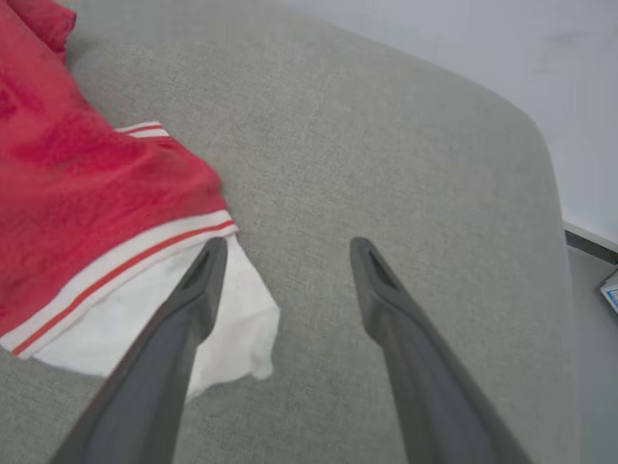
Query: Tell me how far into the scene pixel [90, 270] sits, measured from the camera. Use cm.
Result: 14.9 centimeters.
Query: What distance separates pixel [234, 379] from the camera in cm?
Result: 17.7 centimeters.
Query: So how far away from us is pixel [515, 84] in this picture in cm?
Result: 51.3 centimeters.
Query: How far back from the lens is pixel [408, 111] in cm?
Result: 31.1 centimeters.
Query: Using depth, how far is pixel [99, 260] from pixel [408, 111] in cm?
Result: 29.0 centimeters.
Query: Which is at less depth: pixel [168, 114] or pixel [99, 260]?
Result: Pixel [99, 260].
